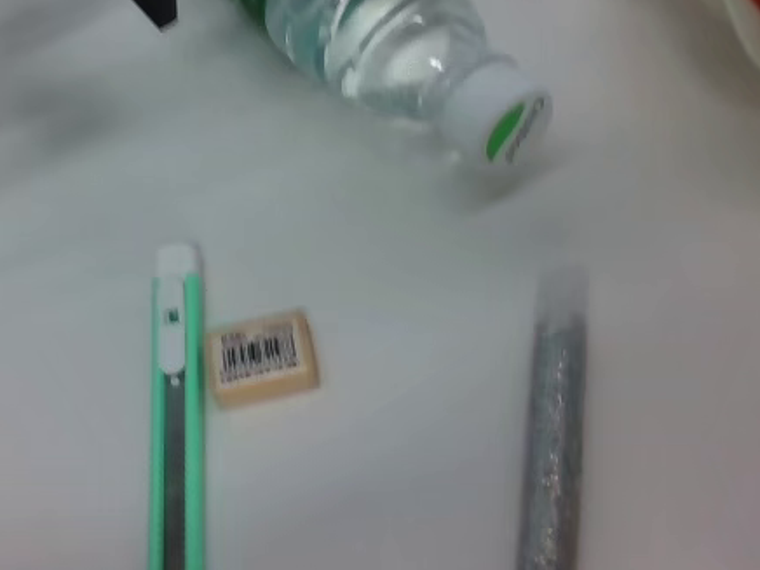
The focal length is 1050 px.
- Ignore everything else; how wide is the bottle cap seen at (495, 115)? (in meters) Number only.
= 0.029
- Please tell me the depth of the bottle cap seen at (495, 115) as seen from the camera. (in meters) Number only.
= 0.314
